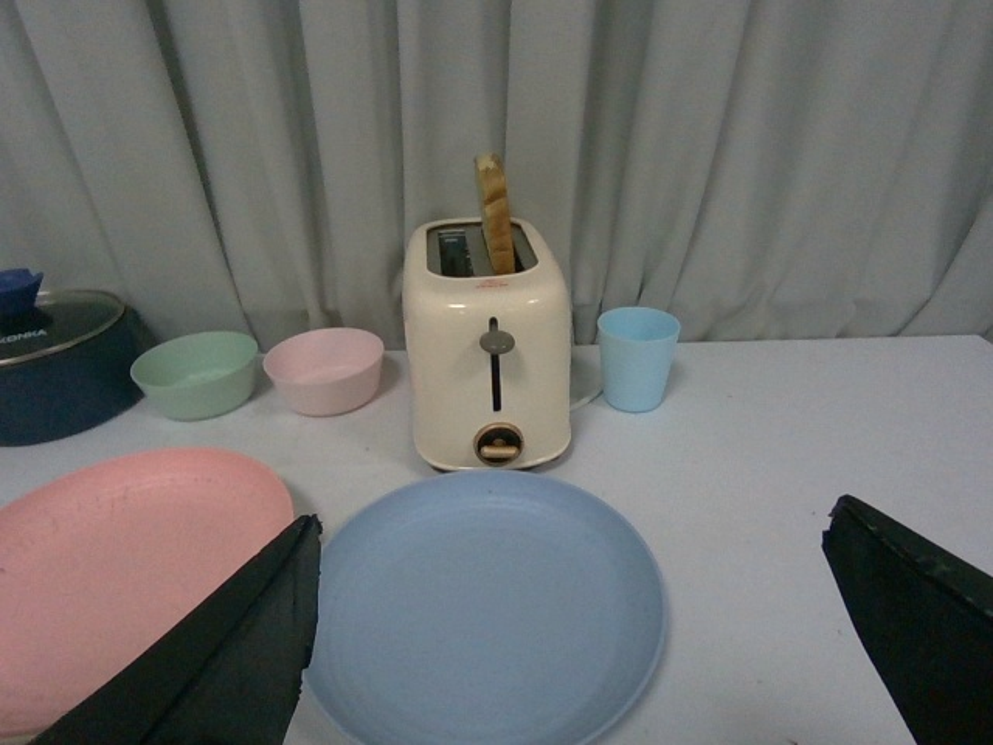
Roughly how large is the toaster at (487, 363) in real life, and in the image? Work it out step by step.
Actual span ≈ 19.9 cm
Edge pixels: (485, 243), (490, 467)
Span in the image = √((490 − 485)² + (467 − 243)²) = 224 px
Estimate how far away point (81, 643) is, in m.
0.389
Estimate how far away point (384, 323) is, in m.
0.699
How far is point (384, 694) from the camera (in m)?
0.349
